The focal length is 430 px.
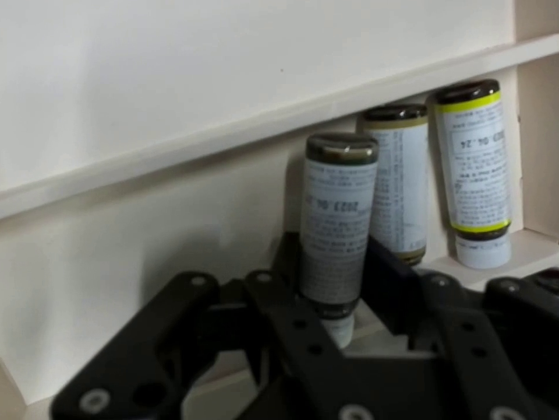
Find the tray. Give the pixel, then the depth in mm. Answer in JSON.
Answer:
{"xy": [68, 280], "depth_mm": 164}

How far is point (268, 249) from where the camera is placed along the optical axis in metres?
0.184

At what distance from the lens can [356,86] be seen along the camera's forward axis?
0.570 ft

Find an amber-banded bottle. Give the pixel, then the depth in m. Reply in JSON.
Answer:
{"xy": [401, 187], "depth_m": 0.168}

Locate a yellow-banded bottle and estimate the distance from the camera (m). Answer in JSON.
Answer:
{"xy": [476, 163], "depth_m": 0.175}

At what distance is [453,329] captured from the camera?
0.097 metres

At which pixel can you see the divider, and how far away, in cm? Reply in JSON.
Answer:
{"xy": [226, 141], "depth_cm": 14.4}

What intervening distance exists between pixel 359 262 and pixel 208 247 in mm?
63

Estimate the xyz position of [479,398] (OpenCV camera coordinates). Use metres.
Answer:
(0.035, 0.033, 0.076)

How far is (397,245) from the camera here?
0.175m

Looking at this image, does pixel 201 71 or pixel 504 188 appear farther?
pixel 504 188

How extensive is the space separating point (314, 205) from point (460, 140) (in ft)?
0.234

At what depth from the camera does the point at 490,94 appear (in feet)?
0.546

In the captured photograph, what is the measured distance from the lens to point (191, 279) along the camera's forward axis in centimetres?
12.3

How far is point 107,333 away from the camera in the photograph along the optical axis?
0.174 meters

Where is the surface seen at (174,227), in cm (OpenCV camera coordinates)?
(-4.2, 0.7, 17.0)

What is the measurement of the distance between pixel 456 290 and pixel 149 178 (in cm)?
11.3

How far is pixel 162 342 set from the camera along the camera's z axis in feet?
0.317

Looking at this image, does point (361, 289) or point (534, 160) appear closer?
point (361, 289)

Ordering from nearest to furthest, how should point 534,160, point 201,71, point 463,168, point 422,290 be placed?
point 422,290
point 201,71
point 463,168
point 534,160

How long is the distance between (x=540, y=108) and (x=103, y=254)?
190mm
